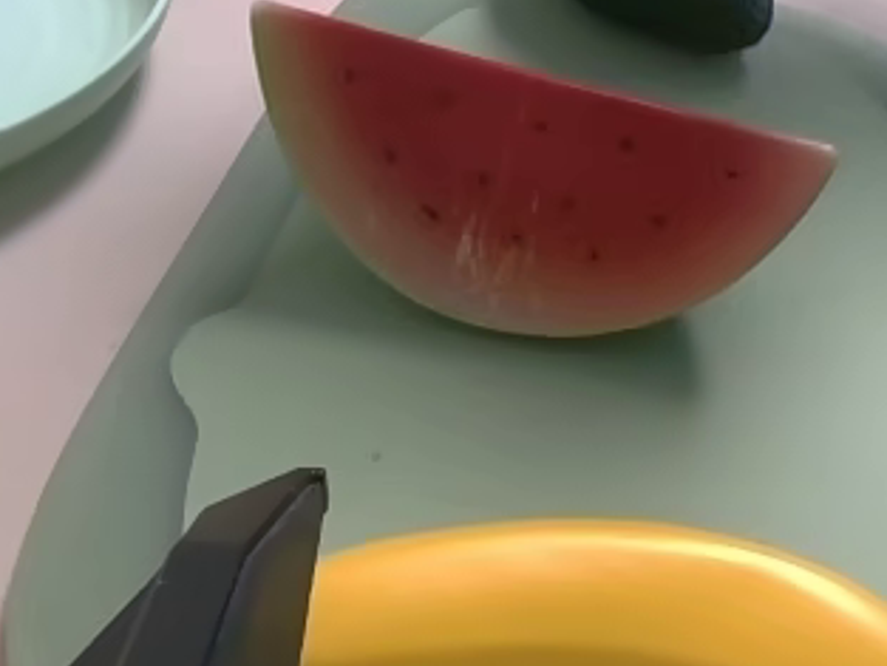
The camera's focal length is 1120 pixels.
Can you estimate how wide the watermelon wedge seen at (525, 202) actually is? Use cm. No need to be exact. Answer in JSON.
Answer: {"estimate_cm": 6}
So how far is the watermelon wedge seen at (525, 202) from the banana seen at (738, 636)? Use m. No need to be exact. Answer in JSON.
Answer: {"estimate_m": 0.11}
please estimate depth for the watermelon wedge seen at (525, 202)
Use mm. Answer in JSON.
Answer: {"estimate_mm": 252}
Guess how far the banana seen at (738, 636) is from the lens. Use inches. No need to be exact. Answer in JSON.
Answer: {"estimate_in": 8}
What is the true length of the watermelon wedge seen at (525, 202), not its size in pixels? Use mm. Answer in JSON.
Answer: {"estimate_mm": 111}
